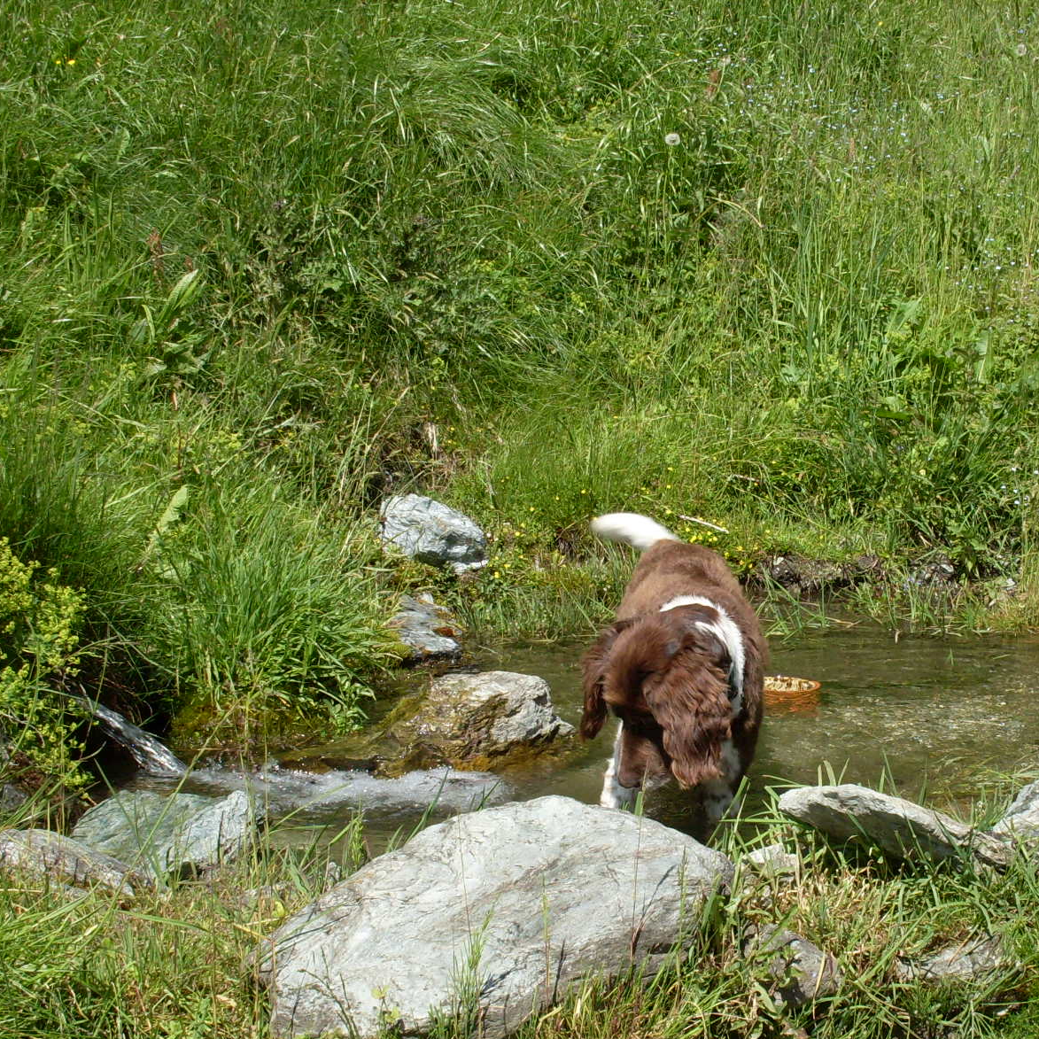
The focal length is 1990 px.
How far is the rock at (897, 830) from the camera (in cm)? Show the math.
Endpoints: (782, 795), (1014, 860)
Physical size: about 39.3 cm
Size in pixels = sqrt((1014 - 782)^2 + (860 - 795)^2) = 241 px
Distance from the camera = focal length * physical size / size in pixels = 1990 * 39.3 / 241 = 324.5 cm
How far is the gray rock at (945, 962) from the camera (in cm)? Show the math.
Endpoints: (900, 978), (1007, 954)
Physical size: about 16.2 cm
Size in pixels = sqrt((1007 - 900)^2 + (978 - 954)^2) = 110 px
Distance from the camera = focal length * physical size / size in pixels = 1990 * 16.2 / 110 = 293.1 cm
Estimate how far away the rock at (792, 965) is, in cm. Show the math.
Endpoints: (747, 932), (835, 991)
Physical size: about 15.1 cm
Size in pixels = sqrt((835 - 747)^2 + (991 - 932)^2) = 106 px
Distance from the camera = focal length * physical size / size in pixels = 1990 * 15.1 / 106 = 283.5 cm
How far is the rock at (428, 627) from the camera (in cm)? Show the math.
Endpoints: (386, 627), (459, 627)
Physical size: about 16.5 cm
Size in pixels = 459 - 386 = 73 px
Distance from the camera = focal length * physical size / size in pixels = 1990 * 16.5 / 73 = 449.8 cm
